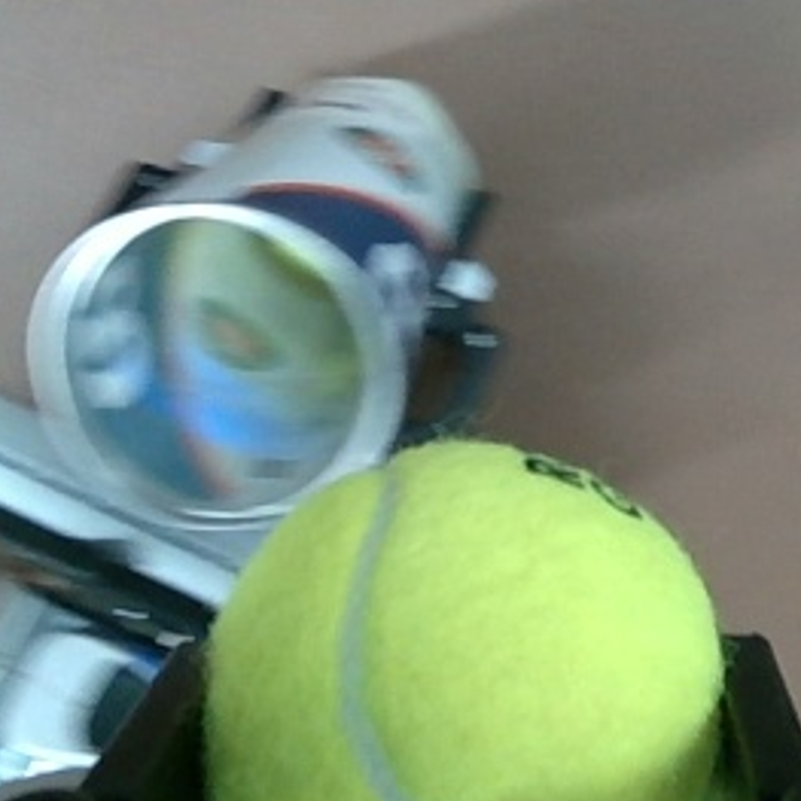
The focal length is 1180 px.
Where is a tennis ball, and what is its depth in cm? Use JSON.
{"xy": [470, 659], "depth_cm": 11.9}
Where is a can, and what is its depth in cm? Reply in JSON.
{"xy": [226, 333], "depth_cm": 29.5}
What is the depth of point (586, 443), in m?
0.476
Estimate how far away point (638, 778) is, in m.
0.120
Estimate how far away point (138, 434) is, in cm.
27.6
